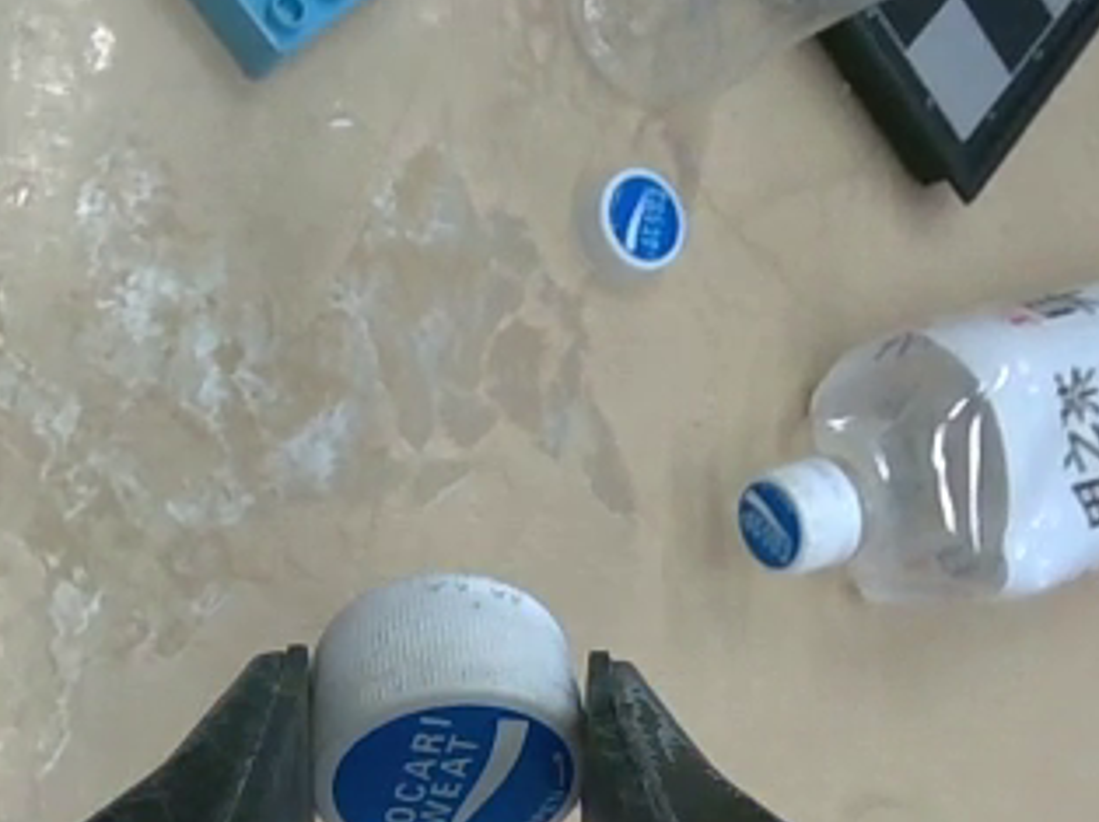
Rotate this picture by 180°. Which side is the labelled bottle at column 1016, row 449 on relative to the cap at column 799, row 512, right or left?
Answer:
left
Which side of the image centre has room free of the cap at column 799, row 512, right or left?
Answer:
left
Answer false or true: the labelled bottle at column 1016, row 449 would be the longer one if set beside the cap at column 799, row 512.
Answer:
true
